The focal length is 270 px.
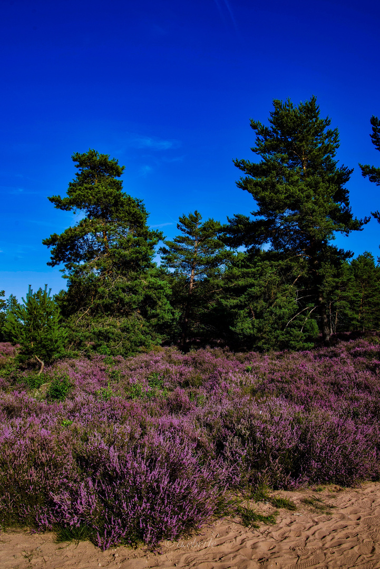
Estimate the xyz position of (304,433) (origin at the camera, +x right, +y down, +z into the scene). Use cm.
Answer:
(170, 222, 400)

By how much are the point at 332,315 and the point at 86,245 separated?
20463 millimetres

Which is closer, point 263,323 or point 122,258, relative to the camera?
point 263,323

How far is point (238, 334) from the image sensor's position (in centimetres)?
1655

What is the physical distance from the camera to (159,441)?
329cm

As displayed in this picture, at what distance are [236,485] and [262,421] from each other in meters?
1.08

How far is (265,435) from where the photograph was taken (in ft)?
12.6

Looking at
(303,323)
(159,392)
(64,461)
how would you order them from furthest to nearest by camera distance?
1. (303,323)
2. (159,392)
3. (64,461)

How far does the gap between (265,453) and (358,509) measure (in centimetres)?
112

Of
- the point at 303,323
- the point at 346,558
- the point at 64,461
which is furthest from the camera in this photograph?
the point at 303,323

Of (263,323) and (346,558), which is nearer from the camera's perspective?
(346,558)

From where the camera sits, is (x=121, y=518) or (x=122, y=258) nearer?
(x=121, y=518)

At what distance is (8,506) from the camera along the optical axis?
8.93ft

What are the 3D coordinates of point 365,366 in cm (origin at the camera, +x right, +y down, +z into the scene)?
(542, 253, 829)

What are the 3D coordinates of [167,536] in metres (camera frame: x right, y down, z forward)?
(-0.22, 2.45, 2.60)

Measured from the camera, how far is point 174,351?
647 inches

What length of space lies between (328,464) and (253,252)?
50.7 feet

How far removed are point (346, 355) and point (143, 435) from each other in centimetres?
914

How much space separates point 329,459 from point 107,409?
3.91 m

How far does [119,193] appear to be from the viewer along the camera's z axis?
18.2m

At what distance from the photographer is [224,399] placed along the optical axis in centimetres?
566

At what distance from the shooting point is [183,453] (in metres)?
3.09

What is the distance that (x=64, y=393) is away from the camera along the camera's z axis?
24.3ft
